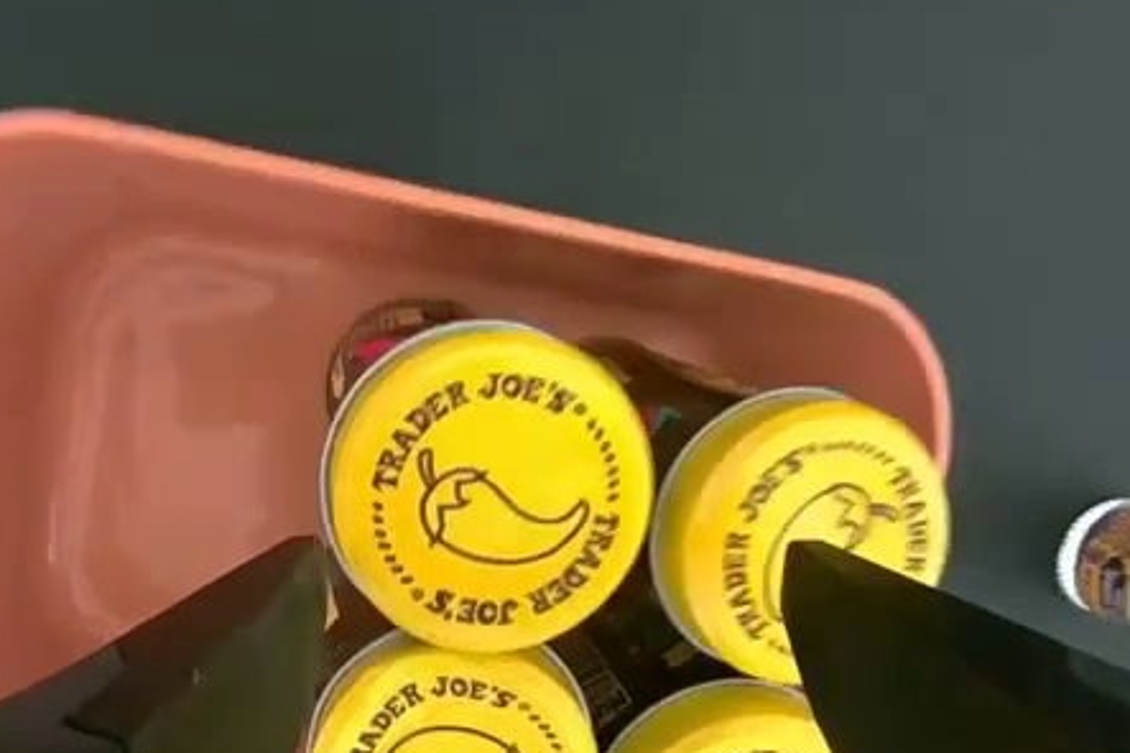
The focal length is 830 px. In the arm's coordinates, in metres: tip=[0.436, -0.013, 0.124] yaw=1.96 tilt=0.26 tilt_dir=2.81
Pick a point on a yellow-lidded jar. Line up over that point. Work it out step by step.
Yellow-lidded jar: pixel (802, 468)
Going straight down, the gripper lands at: (535, 544)
Error right in the picture ≈ 0.043 m
Error up in the picture ≈ 0.010 m
Picture right, in the arm's axes = (cos(yaw), sin(yaw)) = (cos(1.96), sin(1.96)) = (-0.379, 0.925)
Picture up, in the arm's axes = (-sin(yaw), cos(yaw)) = (-0.925, -0.379)
Move = error right × picture right + error up × picture up = 0.043 × (-0.379, 0.925) + 0.010 × (-0.925, -0.379) = (-0.026, 0.036) m
New position = tip + move = (0.436, -0.013) + (-0.026, 0.036) = (0.410, 0.023) m
Distance to move = √((-0.026)² + 0.036²) = 0.044 m
Lined up before the move (within 0.02 m)? 0.044 ≥ 0.02, so no
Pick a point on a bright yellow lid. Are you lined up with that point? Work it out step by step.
Bright yellow lid: pixel (485, 455)
Going straight down, the gripper lands at: (535, 544)
Error right in the picture ≈ -0.007 m
Error up in the picture ≈ 0.014 m
Picture right, in the arm's axes = (cos(yaw), sin(yaw)) = (cos(1.96), sin(1.96)) = (-0.379, 0.925)
Picture up, in the arm's axes = (-sin(yaw), cos(yaw)) = (-0.925, -0.379)
Move = error right × picture right + error up × picture up = -0.007 × (-0.379, 0.925) + 0.014 × (-0.925, -0.379) = (-0.010, -0.012) m
New position = tip + move = (0.436, -0.013) + (-0.010, -0.012) = (0.426, -0.025) m
Distance to move = √((-0.010)² + (-0.012)²) = 0.016 m
Lined up (within 0.02 m)? 0.016 < 0.02, so yes
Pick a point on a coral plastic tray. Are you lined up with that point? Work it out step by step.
Coral plastic tray: pixel (110, 276)
Going straight down, the gripper lands at: (535, 544)
Error right in the picture ≈ -0.082 m
Error up in the picture ≈ 0.041 m
Picture right, in the arm's axes = (cos(yaw), sin(yaw)) = (cos(1.96), sin(1.96)) = (-0.379, 0.925)
Picture up, in the arm's axes = (-sin(yaw), cos(yaw)) = (-0.925, -0.379)
Move = error right × picture right + error up × picture up = -0.082 × (-0.379, 0.925) + 0.041 × (-0.925, -0.379) = (-0.007, -0.091) m
New position = tip + move = (0.436, -0.013) + (-0.007, -0.091) = (0.429, -0.104) m
Distance to move = √((-0.007)² + (-0.091)²) = 0.091 m
Lined up (within 0.02 m)? 0.091 ≥ 0.02, so no
